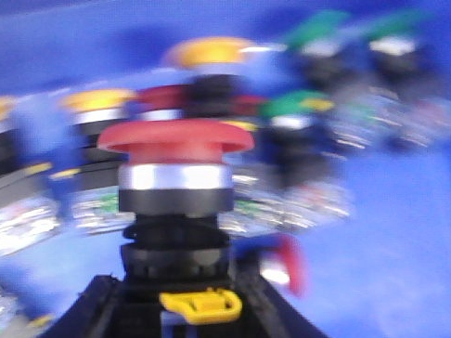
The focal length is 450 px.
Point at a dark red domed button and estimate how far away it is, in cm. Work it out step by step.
Position in the image: (179, 141)
Endpoints: (98, 142), (252, 140)
Apparent size = √((252 - 98)² + (142 - 140)²) = 154 px
True size ≈ 3.8 cm
Distance = focal length · true size / apparent size = 450 · 3.8 / 154 = 11.1 cm
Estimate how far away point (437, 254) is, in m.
0.30
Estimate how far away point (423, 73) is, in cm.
26.6
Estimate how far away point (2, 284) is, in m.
0.26
